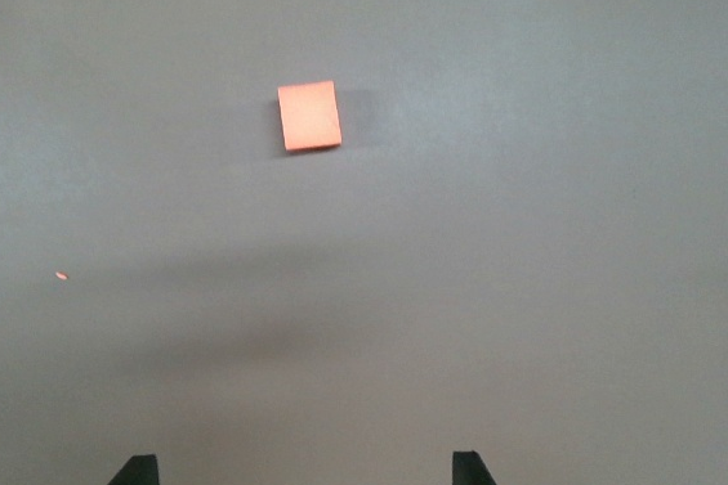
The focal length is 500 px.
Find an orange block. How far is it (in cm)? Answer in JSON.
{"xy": [308, 103], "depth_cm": 52.2}
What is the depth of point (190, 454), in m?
0.673
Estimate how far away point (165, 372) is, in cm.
64.8
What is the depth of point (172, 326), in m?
0.634
